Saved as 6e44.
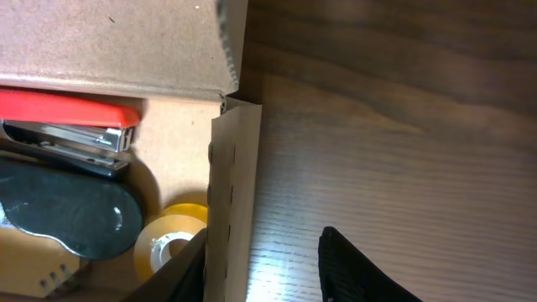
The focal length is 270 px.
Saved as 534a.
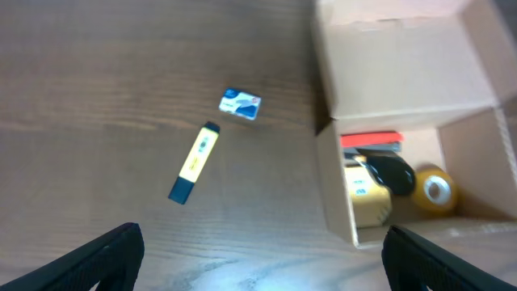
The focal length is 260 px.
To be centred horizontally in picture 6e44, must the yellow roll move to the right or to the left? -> right
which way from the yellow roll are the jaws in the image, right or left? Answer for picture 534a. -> left
